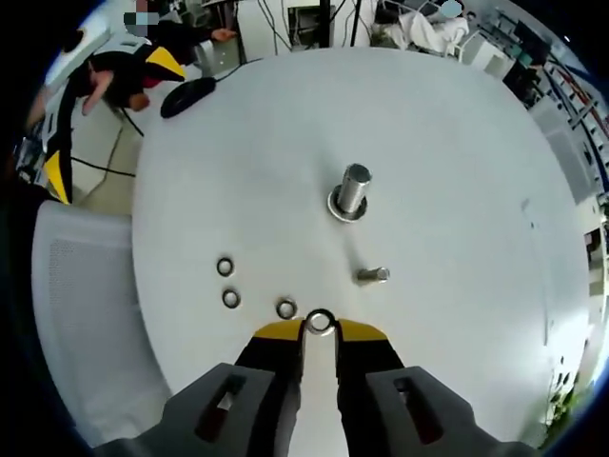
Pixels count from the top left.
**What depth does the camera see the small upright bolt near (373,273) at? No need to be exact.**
126 mm.

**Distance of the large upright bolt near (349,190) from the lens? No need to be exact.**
138 mm.

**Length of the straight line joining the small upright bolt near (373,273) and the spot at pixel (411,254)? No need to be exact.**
78 mm.

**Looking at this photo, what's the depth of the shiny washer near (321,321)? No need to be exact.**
124 mm.

